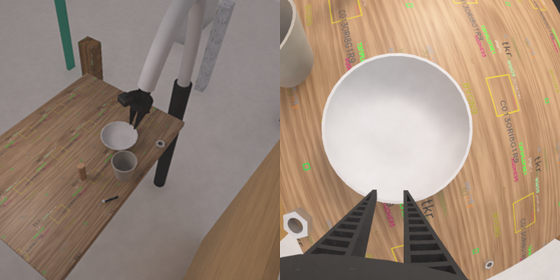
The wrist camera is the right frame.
Q: Using depth, how far is the surface at x=289, y=19 from the surface at x=346, y=86?
a: 68 mm
b: 148 mm
c: 100 mm
d: 218 mm
A: c
Q: Give the depth of the surface at x=330, y=30 relative to the camera.
a: 356 mm
b: 195 mm
A: b
Q: How far does the nut located at x=293, y=227 lie from the point of view of this shot?
a: 103 mm
b: 178 mm
A: b
Q: Give me the range from the camera to the surface at x=426, y=178.
a: 194 mm
b: 122 mm
A: a
Q: camera to the bowl located at x=396, y=127 distance pls
a: 374 mm
b: 205 mm
A: b
Q: Could you estimate how far the surface at x=393, y=163 is from the camera?
a: 204 mm
b: 126 mm
c: 48 mm
d: 78 mm
A: a
Q: Identify the one closer to the camera: the surface at x=289, y=19 or the surface at x=384, y=28.
a: the surface at x=289, y=19
b: the surface at x=384, y=28
A: a
Q: How long would a straight line from the surface at x=393, y=163 to the nut located at x=293, y=227 be?
a: 264 mm
b: 147 mm
A: b
